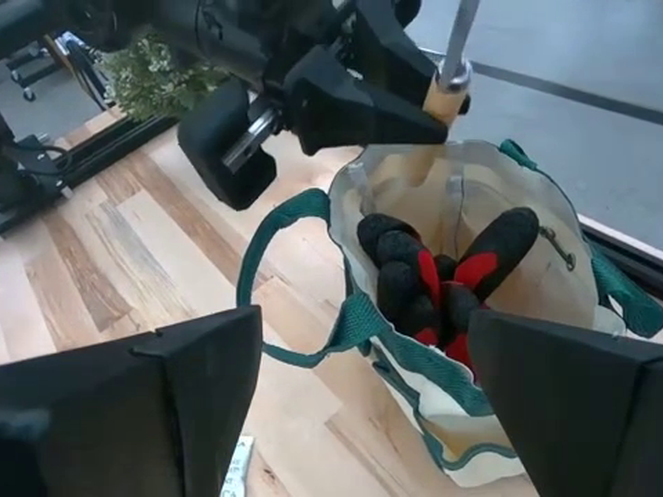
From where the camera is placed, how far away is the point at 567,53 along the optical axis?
7.090 ft

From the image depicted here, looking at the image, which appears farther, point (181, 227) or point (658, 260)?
point (181, 227)

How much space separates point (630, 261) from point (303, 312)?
0.895 feet

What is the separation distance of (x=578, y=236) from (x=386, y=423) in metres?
0.189

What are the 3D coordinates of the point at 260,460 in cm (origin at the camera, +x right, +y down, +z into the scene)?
(-5.3, 15.8, 33.5)

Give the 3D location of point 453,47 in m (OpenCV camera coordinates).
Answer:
(0.047, -0.077, 0.173)

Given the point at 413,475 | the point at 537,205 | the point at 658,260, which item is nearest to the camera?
the point at 537,205

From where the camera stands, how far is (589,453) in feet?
0.237

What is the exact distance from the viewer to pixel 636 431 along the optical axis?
0.063 meters

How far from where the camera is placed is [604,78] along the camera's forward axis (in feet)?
6.501

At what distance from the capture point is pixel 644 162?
162.3 cm

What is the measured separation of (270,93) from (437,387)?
161mm

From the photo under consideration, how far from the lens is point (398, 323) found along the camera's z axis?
25.3cm

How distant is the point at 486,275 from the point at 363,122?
10.7cm

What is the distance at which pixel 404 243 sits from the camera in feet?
0.834

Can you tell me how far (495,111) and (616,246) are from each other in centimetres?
181.1

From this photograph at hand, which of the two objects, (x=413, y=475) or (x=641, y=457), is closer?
(x=641, y=457)

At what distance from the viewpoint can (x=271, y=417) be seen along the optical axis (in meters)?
0.355

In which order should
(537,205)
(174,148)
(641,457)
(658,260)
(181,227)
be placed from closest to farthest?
1. (641,457)
2. (537,205)
3. (658,260)
4. (181,227)
5. (174,148)

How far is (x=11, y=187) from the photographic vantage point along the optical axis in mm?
603

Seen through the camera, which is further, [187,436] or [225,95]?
[225,95]

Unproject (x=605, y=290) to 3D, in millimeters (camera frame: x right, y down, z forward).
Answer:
(124, 19, 203)

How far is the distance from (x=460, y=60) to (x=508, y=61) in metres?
2.376
